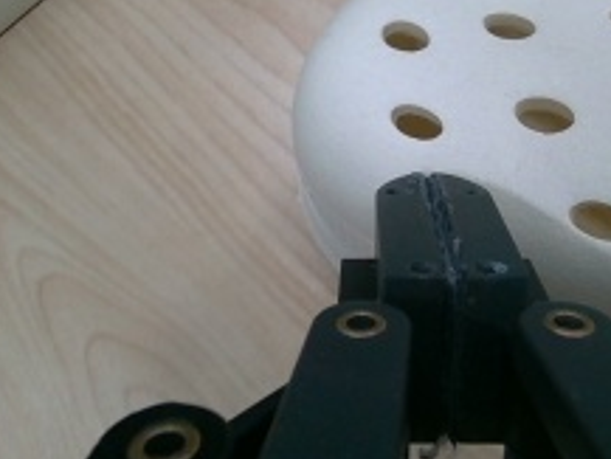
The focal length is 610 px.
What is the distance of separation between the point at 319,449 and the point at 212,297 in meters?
0.131

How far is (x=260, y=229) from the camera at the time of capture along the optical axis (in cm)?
18.6

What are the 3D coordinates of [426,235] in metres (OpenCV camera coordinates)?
(0.018, 0.001, 0.088)

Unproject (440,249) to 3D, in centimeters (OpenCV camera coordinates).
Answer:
(1.9, 0.3, 8.5)

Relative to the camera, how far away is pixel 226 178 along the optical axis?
0.197 metres

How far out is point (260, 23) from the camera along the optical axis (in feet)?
0.712

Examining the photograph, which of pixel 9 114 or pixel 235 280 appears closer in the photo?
pixel 235 280

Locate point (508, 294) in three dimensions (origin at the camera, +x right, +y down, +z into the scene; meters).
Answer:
(0.026, 0.008, 0.077)

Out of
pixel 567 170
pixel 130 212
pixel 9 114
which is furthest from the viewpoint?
pixel 9 114

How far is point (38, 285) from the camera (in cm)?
20.6

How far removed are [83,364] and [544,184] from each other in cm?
14.3

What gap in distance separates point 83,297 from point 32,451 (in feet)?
0.146

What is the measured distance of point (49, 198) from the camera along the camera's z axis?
21.9 centimetres

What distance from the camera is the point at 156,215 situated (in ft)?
0.659

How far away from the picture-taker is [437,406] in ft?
0.268

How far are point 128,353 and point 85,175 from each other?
66 millimetres

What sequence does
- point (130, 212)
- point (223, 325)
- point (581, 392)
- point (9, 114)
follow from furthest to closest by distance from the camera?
point (9, 114)
point (130, 212)
point (223, 325)
point (581, 392)

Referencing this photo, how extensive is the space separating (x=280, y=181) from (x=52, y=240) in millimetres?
80

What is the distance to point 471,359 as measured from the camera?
0.257ft

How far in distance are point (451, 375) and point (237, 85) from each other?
0.153 meters

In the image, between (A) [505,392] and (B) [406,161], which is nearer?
(A) [505,392]

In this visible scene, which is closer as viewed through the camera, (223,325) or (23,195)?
(223,325)

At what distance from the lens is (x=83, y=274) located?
0.202m
